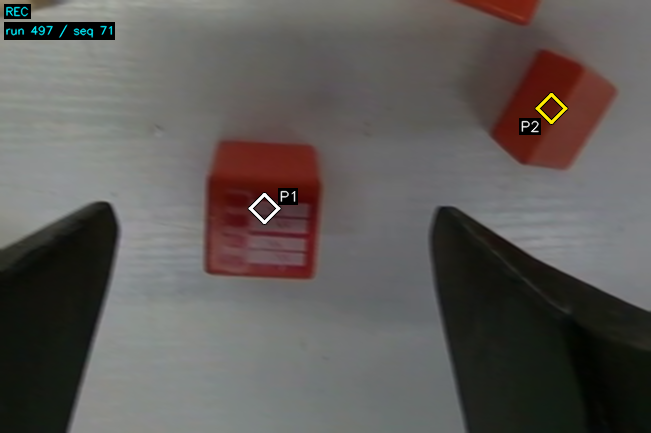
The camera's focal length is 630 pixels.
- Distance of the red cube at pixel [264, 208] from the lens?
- about 0.163 meters
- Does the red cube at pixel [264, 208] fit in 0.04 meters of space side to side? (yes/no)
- yes
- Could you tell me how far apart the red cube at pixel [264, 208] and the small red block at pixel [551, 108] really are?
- about 0.080 meters
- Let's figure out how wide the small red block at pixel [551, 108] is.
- about 0.026 meters
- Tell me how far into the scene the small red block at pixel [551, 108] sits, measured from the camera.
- about 0.164 meters
